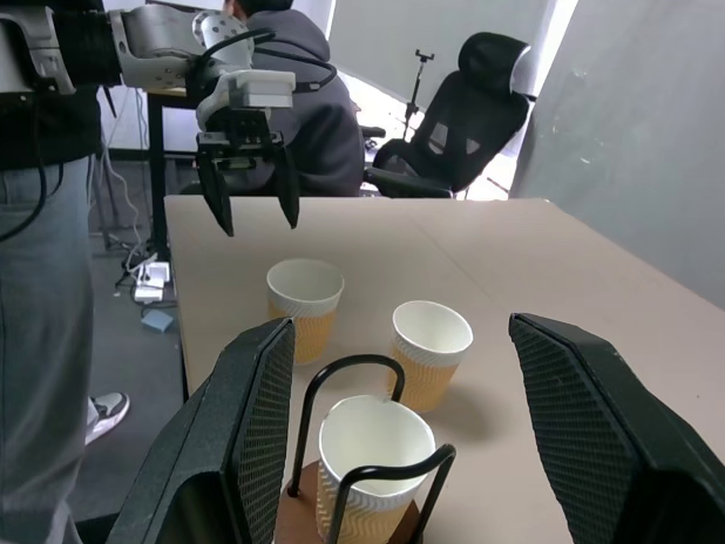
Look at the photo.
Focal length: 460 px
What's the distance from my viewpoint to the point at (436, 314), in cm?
42 centimeters
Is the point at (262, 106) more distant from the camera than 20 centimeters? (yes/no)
yes
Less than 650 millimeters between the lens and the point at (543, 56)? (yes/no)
no
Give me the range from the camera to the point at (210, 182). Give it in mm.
397 millimeters
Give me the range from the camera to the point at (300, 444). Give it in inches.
12 inches
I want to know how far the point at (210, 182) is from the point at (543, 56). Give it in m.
1.22 meters
